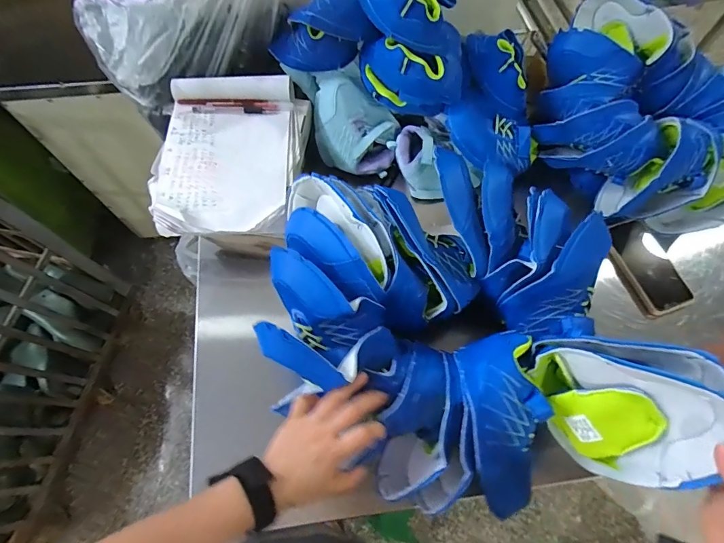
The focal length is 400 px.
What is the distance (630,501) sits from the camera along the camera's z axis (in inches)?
37.18

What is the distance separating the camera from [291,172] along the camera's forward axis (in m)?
0.61

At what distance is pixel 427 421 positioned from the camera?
47.6 cm

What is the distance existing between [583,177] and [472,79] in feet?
0.86

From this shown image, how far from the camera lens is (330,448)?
0.40 metres

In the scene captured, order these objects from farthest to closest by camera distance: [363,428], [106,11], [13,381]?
[13,381] → [106,11] → [363,428]

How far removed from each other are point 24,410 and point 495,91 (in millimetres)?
1227

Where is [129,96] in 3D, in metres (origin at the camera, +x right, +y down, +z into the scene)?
(-0.384, -0.290, 0.657)

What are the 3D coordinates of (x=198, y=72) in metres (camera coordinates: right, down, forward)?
(-0.267, -0.325, 0.651)

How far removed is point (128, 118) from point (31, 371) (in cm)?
66.4

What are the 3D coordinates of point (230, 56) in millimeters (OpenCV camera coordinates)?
(-217, -355, 658)

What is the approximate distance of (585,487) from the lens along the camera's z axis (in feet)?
3.98

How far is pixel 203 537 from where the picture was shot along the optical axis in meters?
0.35

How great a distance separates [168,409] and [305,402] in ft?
3.45

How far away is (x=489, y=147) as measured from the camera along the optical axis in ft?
2.23

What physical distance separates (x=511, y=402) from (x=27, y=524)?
3.944 feet

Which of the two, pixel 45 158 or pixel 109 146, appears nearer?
pixel 109 146

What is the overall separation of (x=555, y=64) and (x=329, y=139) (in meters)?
0.43

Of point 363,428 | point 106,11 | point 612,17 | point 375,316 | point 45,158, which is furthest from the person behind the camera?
point 45,158

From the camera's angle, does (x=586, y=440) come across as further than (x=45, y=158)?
No

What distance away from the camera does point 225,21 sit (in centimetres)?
60.6

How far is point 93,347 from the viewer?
1108mm

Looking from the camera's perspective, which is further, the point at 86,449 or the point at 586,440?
the point at 86,449
